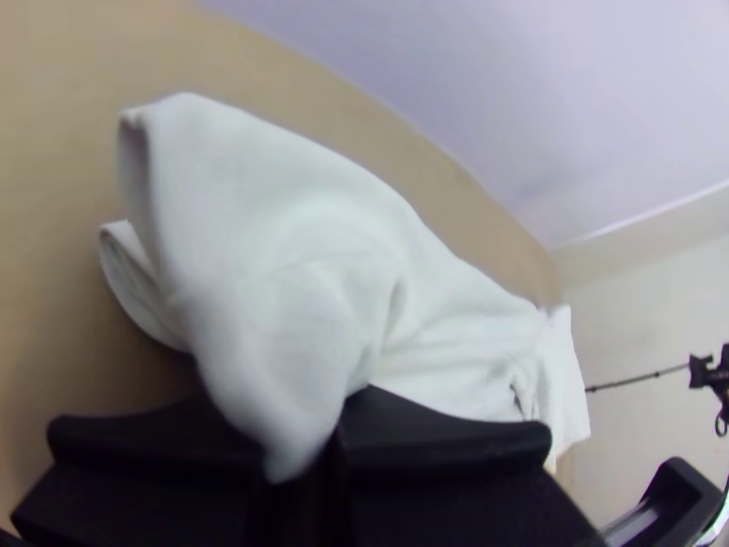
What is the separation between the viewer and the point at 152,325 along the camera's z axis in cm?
10.3

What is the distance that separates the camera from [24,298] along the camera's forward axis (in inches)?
2.87

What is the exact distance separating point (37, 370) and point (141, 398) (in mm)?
39

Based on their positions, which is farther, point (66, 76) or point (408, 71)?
point (408, 71)

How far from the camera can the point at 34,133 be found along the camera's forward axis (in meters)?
0.08

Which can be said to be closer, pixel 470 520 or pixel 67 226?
pixel 470 520

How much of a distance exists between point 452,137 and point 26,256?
1.852 feet

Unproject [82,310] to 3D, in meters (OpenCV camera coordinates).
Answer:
(-0.094, 0.012, 0.089)

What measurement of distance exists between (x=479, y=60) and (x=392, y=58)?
0.12m

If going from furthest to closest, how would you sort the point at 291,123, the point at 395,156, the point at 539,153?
the point at 539,153 > the point at 395,156 > the point at 291,123

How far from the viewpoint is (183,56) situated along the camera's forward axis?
0.484 ft

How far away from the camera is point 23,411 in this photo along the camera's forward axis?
0.06 m

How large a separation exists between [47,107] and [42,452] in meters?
0.14

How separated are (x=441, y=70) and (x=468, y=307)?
0.32 m

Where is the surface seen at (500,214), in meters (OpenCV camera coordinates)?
(0.209, -0.088, 0.497)

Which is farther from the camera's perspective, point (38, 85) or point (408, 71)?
point (408, 71)

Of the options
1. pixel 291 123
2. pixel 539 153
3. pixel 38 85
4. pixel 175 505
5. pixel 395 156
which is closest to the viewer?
pixel 175 505

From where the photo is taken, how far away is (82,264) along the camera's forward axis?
92mm

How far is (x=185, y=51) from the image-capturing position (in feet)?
0.49

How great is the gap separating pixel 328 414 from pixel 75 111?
0.15 metres

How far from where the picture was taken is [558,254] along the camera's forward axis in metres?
1.21

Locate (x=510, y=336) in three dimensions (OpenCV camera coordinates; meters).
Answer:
(0.142, 0.058, 0.310)

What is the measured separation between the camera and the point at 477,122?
0.50 metres
